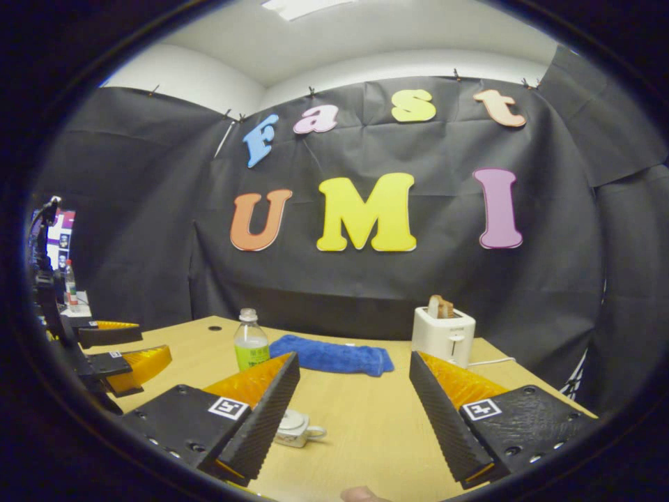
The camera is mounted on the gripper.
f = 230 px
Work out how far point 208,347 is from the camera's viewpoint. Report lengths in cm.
58.0 cm

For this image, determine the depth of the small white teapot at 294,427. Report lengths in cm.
19.7 cm

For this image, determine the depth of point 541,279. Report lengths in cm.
50.9 cm

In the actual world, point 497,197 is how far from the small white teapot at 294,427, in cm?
81.5 cm

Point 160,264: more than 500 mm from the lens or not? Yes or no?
yes

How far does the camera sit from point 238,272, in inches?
36.7 in

